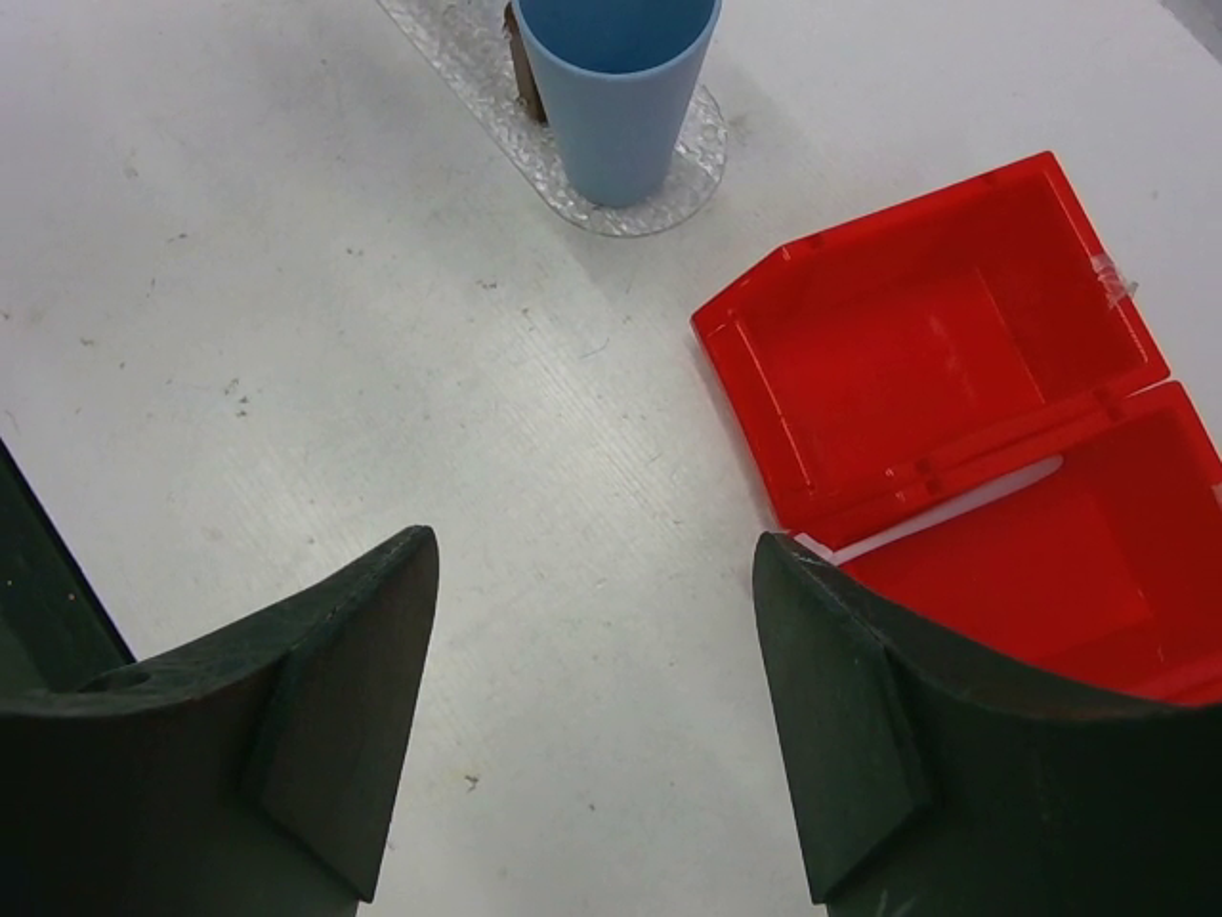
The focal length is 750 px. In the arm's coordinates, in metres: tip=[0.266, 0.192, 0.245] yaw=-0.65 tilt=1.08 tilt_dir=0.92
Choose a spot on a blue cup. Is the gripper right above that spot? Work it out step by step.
Blue cup: at (583, 39)
Spot straight below the gripper: (600, 591)
Error right in the image ≈ -0.008 m
Error up in the image ≈ 0.269 m
Image right, in the arm's axes = (cos(yaw), sin(yaw)) = (cos(-0.65), sin(-0.65)) = (0.796, -0.605)
Image up, in the arm's axes = (-sin(yaw), cos(yaw)) = (0.605, 0.796)
Move = error right × image right + error up × image up = -0.008 × (0.796, -0.605) + 0.269 × (0.605, 0.796) = (0.156, 0.219) m
New position = tip + move = (0.266, 0.192) + (0.156, 0.219) = (0.422, 0.411) m
Distance to move = √(0.156² + 0.219²) = 0.269 m
Lined up (within 0.02 m)? 0.269 ≥ 0.02, so no
